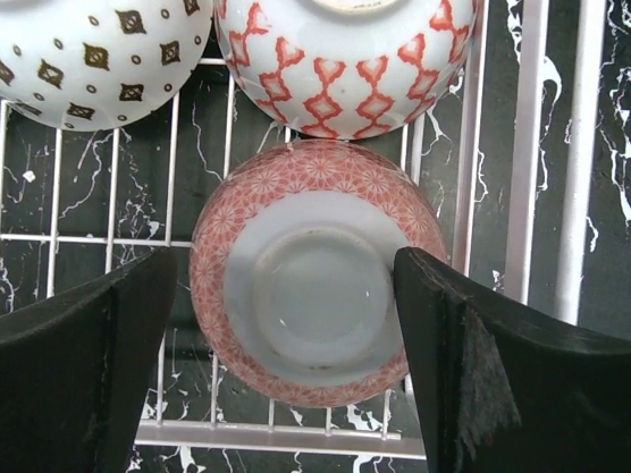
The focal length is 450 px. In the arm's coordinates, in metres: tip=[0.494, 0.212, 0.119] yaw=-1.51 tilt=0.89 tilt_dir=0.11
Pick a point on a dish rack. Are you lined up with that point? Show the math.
Dish rack: at (216, 433)
Going straight down, the gripper lands at: (285, 255)
Offset right in the picture ≈ -0.036 m
Offset up in the picture ≈ -0.087 m
Picture right, in the arm's axes = (cos(yaw), sin(yaw)) = (cos(-1.51), sin(-1.51)) = (0.061, -0.998)
Picture up, in the arm's axes = (-sin(yaw), cos(yaw)) = (0.998, 0.061)
Move = offset right * picture right + offset up * picture up = -0.036 * (0.061, -0.998) + (-0.087) * (0.998, 0.061) = (-0.089, 0.031) m
Goal = tip + move = (0.494, 0.212) + (-0.089, 0.031) = (0.405, 0.243) m
Distance to move = sqrt((-0.089)^2 + 0.031^2) = 0.094 m
Lined up (within 0.02 m)? 0.094 >= 0.02, so no
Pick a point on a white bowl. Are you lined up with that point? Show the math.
White bowl: at (345, 25)
Going straight down, the gripper lands at: (285, 255)
Offset right in the picture ≈ 0.020 m
Offset up in the picture ≈ 0.077 m
Picture right, in the arm's axes = (cos(yaw), sin(yaw)) = (cos(-1.51), sin(-1.51)) = (0.061, -0.998)
Picture up, in the arm's axes = (-sin(yaw), cos(yaw)) = (0.998, 0.061)
Move = offset right * picture right + offset up * picture up = 0.020 * (0.061, -0.998) + 0.077 * (0.998, 0.061) = (0.078, -0.015) m
Goal = tip + move = (0.494, 0.212) + (0.078, -0.015) = (0.572, 0.197) m
Distance to move = sqrt(0.078^2 + (-0.015)^2) = 0.079 m
Lined up (within 0.02 m)? 0.079 >= 0.02, so no
